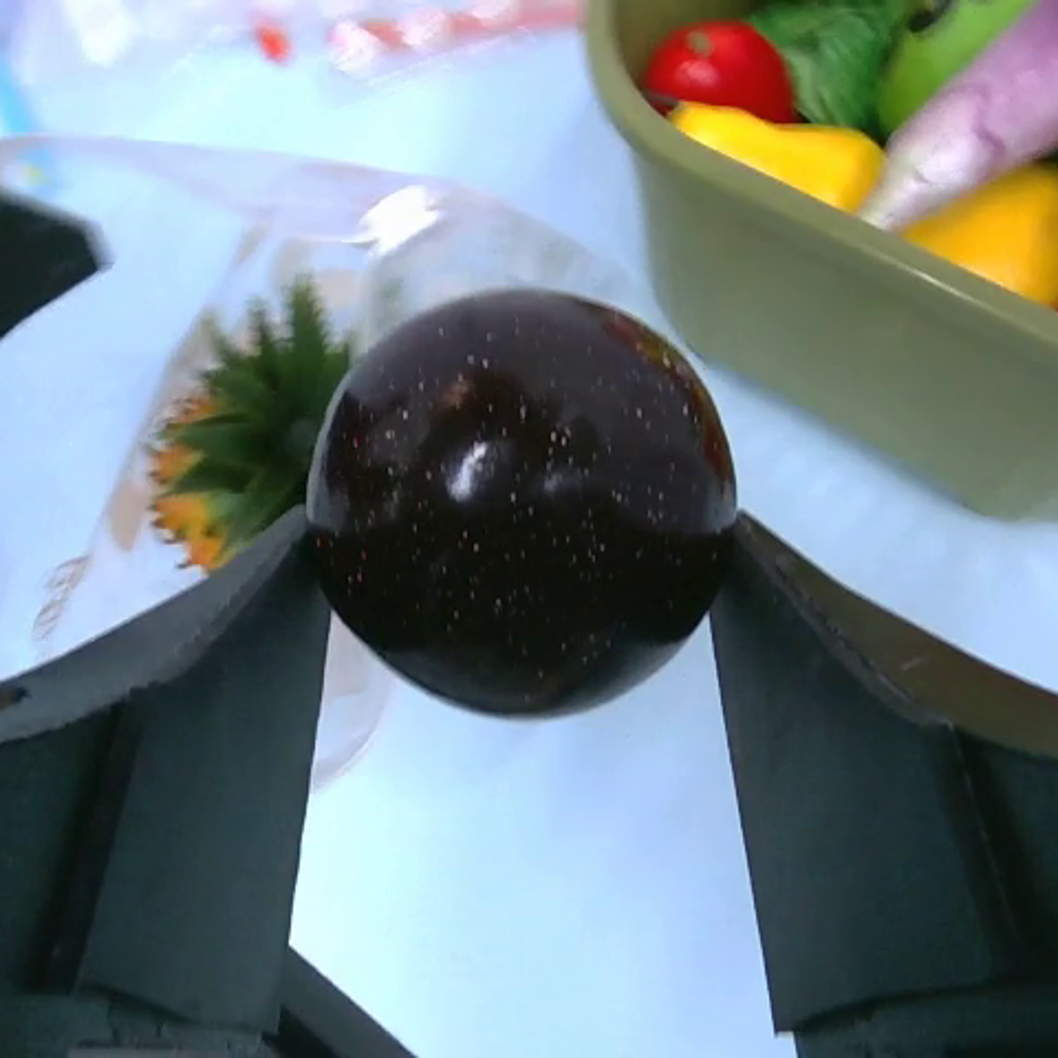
the dark purple ball, width
=> 2.5 inches
